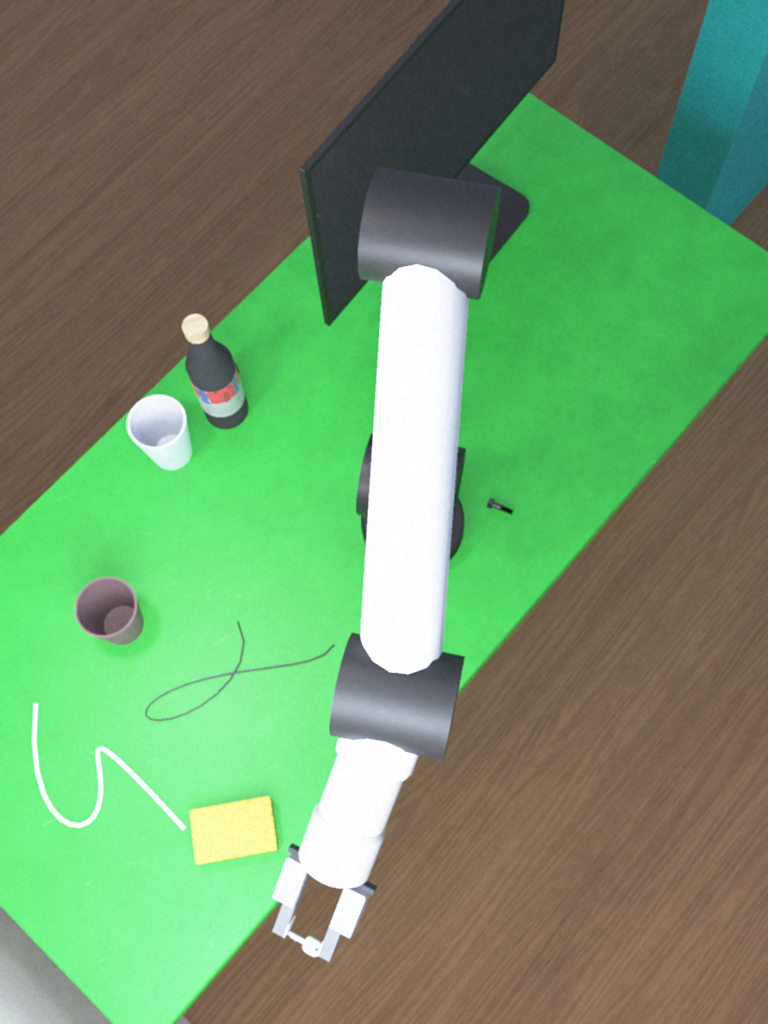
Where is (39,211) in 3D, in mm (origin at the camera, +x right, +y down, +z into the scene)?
(-760, -663, 2537)

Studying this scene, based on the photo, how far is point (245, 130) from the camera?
2592 mm

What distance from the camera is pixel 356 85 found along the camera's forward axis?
2625 millimetres

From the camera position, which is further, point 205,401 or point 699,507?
point 699,507

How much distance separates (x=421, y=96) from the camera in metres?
1.313

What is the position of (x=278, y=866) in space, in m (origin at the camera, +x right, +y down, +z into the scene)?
(-0.125, 0.419, 1.357)

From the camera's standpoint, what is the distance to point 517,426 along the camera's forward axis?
154.1cm

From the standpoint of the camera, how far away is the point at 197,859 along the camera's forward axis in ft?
4.391

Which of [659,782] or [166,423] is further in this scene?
[659,782]

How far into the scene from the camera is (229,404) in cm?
149.0

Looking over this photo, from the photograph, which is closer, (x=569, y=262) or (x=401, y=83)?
(x=401, y=83)

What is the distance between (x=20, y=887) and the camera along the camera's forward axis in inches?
53.50

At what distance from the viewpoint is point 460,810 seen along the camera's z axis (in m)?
2.066

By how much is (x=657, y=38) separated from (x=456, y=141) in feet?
4.643

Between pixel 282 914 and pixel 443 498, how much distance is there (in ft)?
1.530

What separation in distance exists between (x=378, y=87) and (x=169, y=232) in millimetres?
1379

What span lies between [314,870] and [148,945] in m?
0.337
